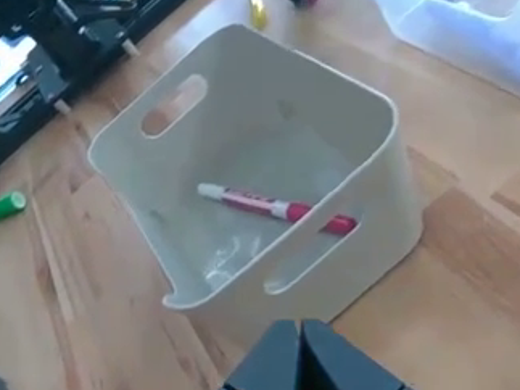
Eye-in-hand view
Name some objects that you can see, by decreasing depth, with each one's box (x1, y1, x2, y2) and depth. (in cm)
beige plastic bin: [90, 26, 423, 342]; 39.4 cm
red marker: [196, 184, 357, 237]; 32.9 cm

